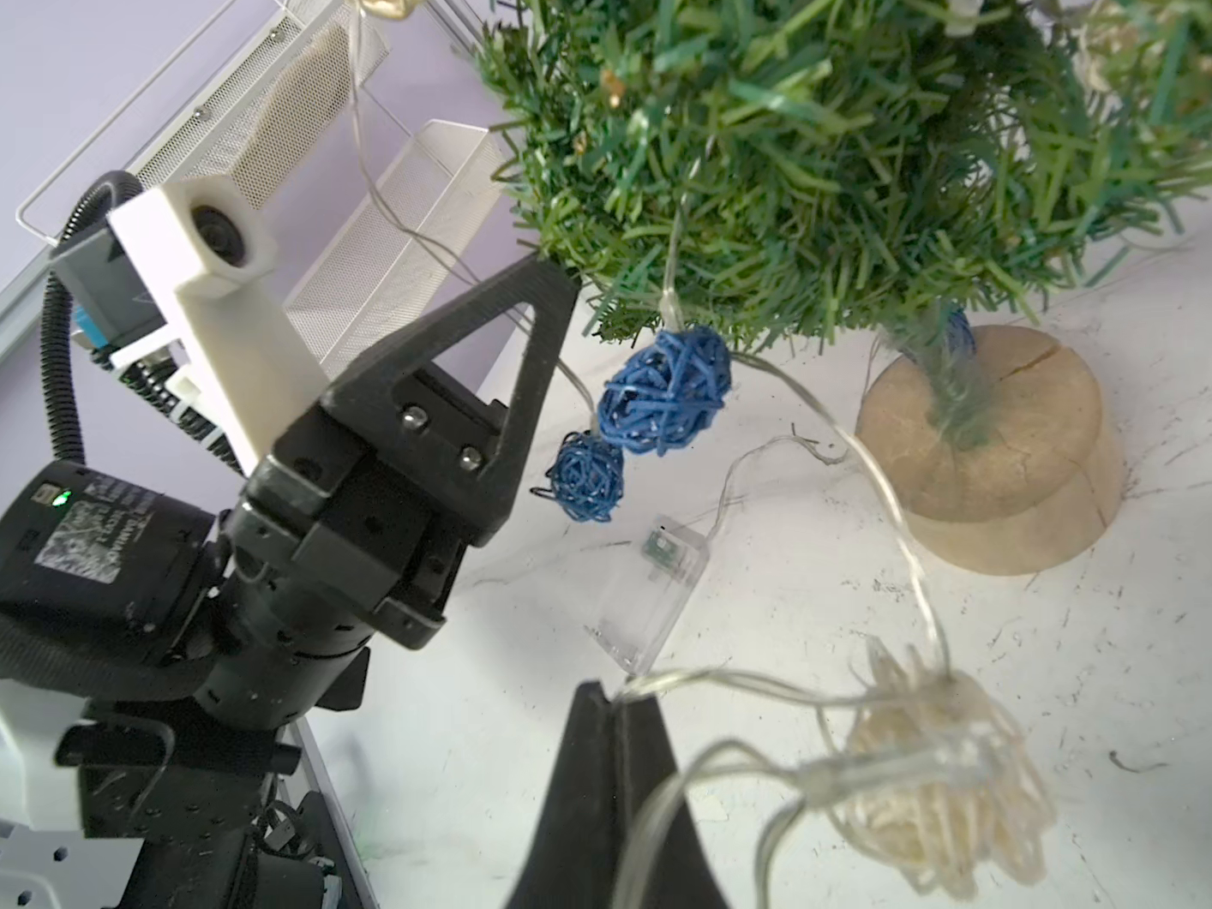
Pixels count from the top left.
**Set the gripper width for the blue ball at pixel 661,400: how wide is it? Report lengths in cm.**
2.6

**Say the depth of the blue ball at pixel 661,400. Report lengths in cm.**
14.5

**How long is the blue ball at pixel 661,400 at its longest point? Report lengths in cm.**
3.8

